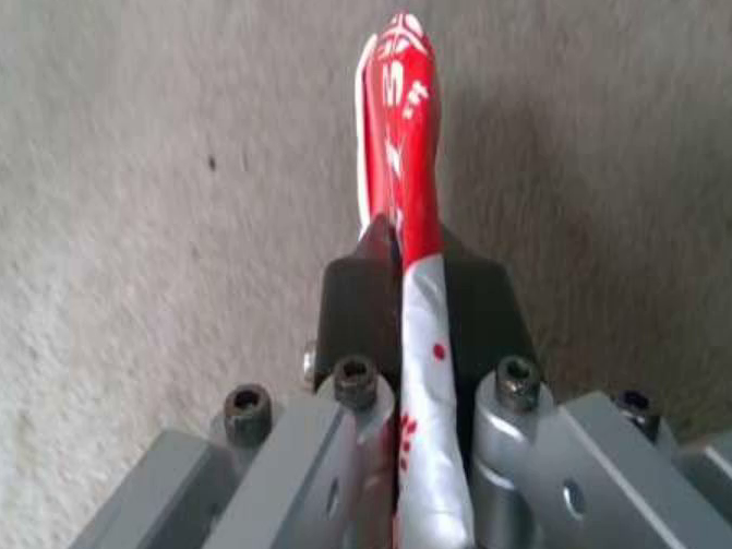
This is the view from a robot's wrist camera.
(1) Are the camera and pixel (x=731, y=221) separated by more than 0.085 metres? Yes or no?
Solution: Yes
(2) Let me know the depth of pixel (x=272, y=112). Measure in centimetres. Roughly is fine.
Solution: It's about 23 centimetres away.
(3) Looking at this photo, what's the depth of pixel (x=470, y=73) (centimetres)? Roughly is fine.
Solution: Its depth is about 22 centimetres.
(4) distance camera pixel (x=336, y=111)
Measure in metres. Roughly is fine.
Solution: Maybe 0.22 metres.
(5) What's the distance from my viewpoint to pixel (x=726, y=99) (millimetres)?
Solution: It's roughly 199 millimetres from the lens.
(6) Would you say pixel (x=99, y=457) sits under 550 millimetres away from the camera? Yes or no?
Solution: Yes
